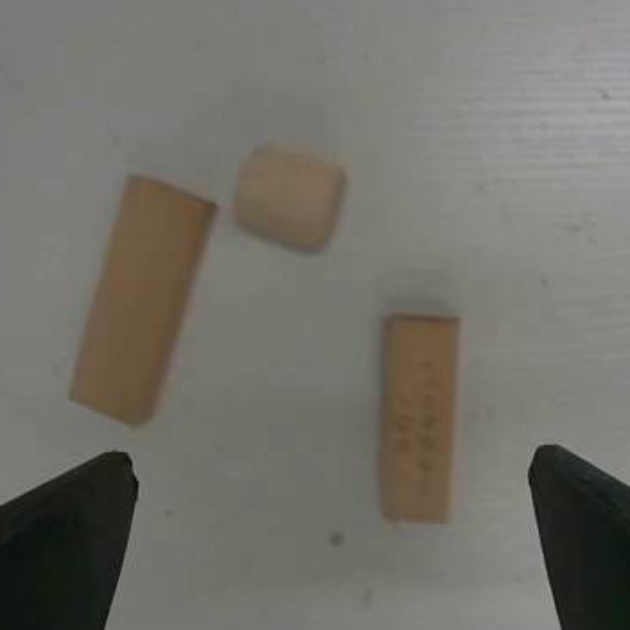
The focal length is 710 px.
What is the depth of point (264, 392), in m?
0.272
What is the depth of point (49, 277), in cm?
27.6
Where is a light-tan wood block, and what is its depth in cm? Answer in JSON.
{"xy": [164, 221], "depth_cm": 25.2}
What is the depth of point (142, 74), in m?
0.252
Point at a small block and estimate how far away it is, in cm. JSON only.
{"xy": [291, 194], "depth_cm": 24.2}
